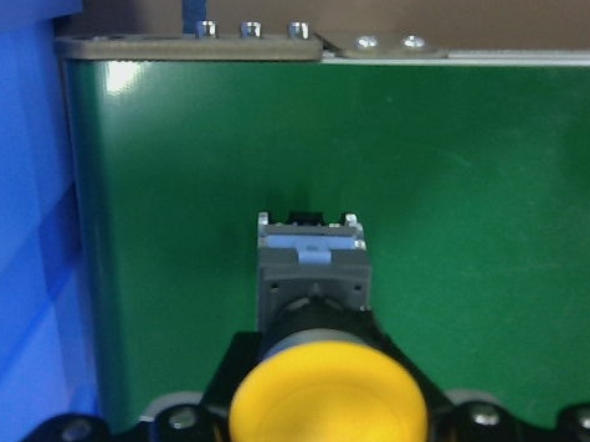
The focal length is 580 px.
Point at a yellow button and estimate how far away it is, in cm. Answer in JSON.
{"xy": [328, 397], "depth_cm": 11.3}
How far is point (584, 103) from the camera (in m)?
0.18
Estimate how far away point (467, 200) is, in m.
0.19
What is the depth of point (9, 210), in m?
0.17
